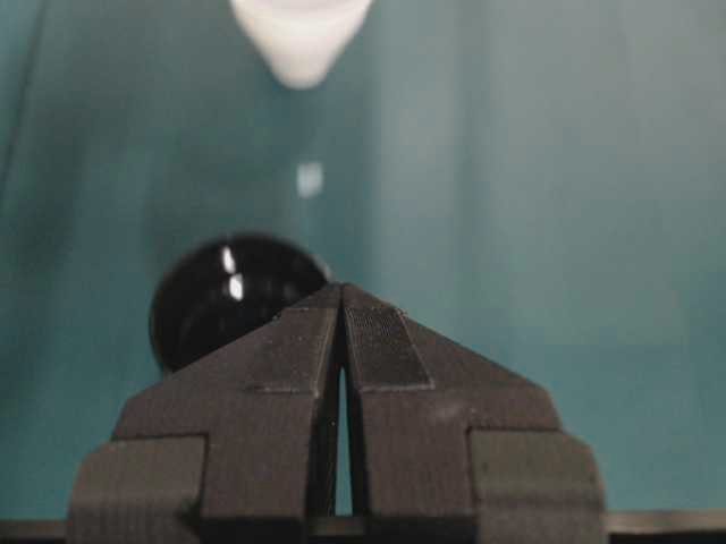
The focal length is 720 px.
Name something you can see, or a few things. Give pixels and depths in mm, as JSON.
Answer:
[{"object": "tiny white scrap", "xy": [309, 177], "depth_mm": 361}]

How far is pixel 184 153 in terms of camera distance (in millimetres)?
360

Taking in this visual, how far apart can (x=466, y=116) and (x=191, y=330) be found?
0.182m

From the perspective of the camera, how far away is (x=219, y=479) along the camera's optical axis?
8.8 cm

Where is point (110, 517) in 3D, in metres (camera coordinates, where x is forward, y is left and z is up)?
(0.086, 0.029, -0.030)

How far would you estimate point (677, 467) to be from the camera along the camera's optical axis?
320 millimetres

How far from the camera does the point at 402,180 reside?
364mm

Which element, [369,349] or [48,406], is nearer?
[369,349]

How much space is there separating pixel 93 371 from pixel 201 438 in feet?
0.807

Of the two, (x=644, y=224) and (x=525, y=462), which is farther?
(x=644, y=224)

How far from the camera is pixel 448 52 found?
398 mm

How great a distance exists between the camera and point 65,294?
327 mm

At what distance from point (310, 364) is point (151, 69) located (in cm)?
30.9

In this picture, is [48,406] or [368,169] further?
[368,169]

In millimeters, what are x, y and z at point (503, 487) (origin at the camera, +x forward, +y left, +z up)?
(89, -19, -27)

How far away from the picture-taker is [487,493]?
0.089m

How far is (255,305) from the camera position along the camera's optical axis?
12.88 inches

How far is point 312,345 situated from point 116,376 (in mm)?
219
